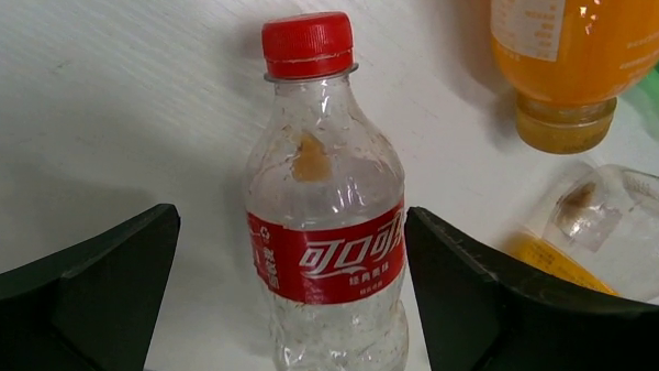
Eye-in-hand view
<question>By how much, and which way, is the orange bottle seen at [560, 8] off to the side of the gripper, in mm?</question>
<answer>90 right</answer>
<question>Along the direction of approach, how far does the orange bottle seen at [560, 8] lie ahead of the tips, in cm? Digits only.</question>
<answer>5.0</answer>
